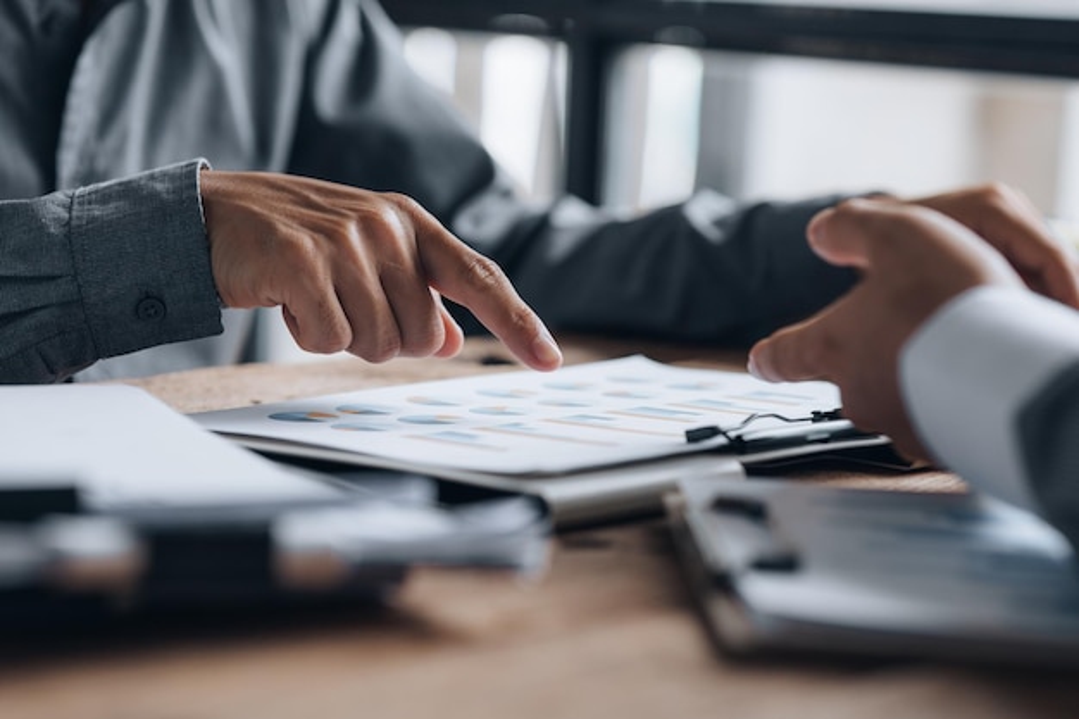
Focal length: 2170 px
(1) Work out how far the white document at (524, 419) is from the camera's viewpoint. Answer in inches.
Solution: It's about 37.0 in away.
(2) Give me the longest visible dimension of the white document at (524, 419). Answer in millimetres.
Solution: 275 mm.
